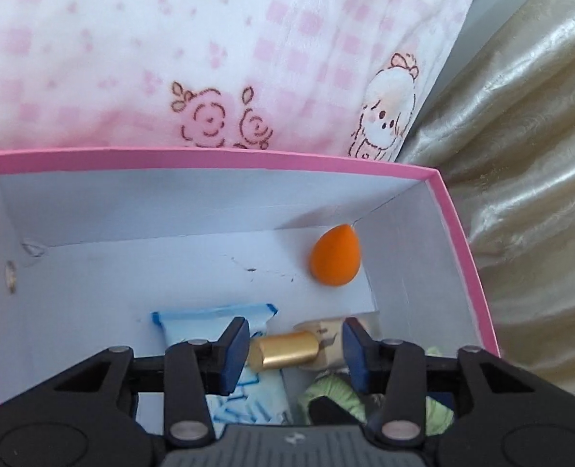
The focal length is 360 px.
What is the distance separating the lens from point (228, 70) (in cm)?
21.9

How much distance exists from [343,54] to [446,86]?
299mm

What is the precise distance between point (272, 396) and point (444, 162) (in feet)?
1.567

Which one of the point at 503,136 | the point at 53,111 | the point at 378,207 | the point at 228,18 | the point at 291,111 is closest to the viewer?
the point at 53,111

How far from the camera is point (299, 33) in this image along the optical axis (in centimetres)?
22.6

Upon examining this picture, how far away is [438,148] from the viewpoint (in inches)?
20.15

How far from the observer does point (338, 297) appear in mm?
300

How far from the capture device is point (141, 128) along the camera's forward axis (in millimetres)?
212

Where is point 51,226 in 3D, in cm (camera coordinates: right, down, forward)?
(-13.6, -0.5, 17.5)

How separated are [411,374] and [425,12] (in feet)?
1.057

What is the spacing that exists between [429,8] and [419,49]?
44 mm

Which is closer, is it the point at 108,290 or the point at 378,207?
the point at 108,290

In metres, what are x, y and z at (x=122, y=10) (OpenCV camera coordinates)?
(-0.094, -0.127, 0.161)

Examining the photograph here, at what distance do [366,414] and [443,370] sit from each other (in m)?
0.125

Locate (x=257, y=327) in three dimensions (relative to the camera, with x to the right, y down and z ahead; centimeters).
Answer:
(-2.0, 6.1, 23.1)

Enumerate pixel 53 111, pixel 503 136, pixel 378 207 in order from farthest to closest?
1. pixel 503 136
2. pixel 378 207
3. pixel 53 111

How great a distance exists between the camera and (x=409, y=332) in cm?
28.5

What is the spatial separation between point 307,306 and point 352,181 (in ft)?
0.350

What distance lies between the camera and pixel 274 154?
0.587 ft

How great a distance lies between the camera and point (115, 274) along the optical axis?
21.9 cm

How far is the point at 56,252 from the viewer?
202mm

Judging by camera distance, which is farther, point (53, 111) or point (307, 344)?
point (307, 344)

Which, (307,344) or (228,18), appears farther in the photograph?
(307,344)
